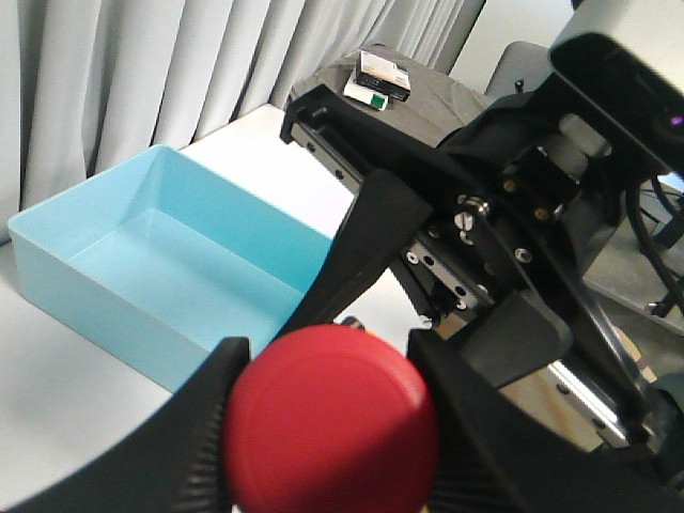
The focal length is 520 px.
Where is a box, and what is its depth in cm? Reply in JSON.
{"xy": [155, 257], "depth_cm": 65.3}
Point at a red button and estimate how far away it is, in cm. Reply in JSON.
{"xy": [331, 428], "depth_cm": 8.9}
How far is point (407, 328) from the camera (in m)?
0.725
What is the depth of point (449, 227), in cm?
17.1
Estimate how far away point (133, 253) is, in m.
0.644
